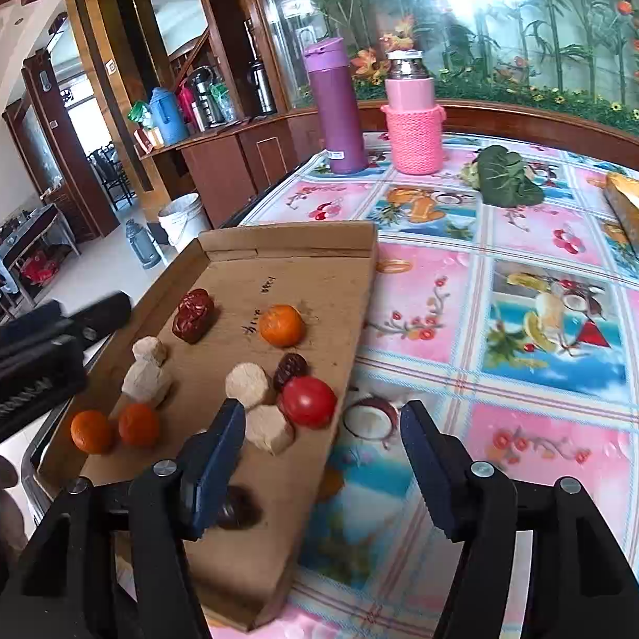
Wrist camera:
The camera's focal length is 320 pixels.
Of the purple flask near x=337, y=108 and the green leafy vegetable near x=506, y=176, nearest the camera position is the green leafy vegetable.
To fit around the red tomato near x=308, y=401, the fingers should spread 1.3 in.
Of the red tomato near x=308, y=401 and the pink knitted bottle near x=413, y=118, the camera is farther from the pink knitted bottle.
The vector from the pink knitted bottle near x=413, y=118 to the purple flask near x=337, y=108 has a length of 4.6 in.
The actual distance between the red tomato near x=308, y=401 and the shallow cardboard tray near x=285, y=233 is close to 7.2 in.
